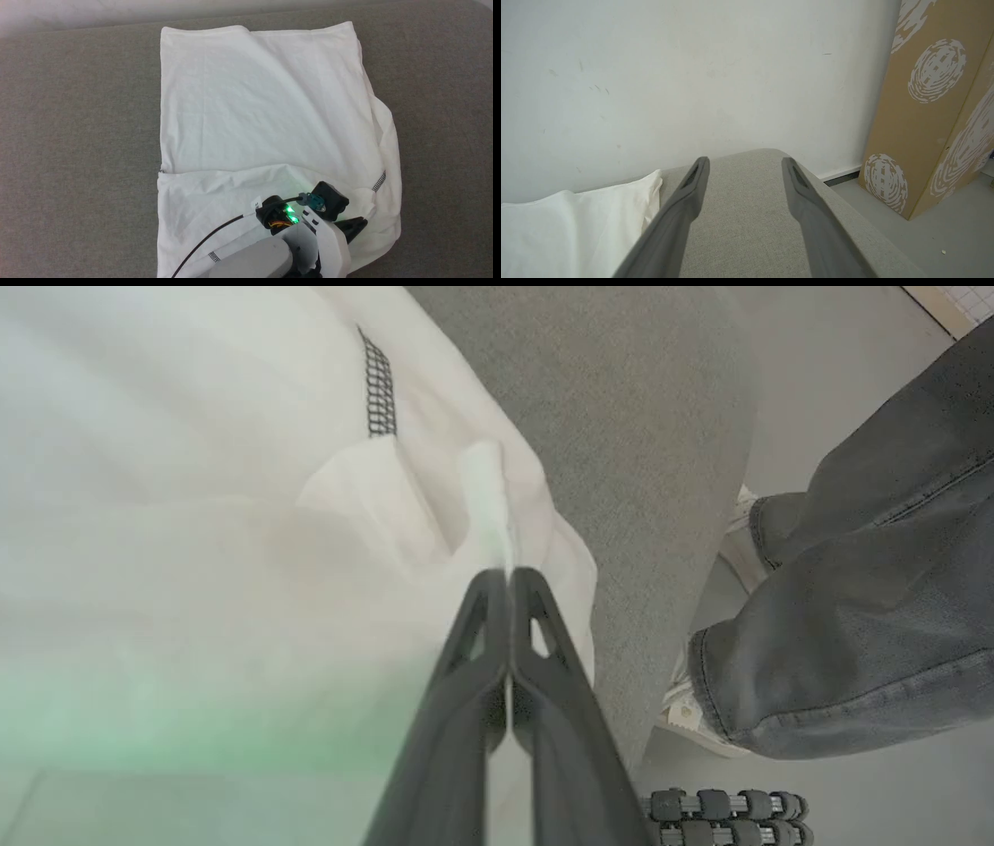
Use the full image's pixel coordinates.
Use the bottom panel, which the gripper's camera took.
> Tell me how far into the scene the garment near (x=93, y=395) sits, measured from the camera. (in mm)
140 millimetres, roughly.
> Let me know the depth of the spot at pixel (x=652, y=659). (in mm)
That's 199 millimetres.
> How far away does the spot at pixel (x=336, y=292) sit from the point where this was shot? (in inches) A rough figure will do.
I'd estimate 7 inches.
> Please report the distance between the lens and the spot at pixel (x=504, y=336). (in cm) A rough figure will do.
20 centimetres from the camera.
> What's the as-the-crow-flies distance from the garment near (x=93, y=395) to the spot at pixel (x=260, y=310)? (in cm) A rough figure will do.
My estimate is 5 centimetres.
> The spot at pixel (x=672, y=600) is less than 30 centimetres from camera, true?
Yes.
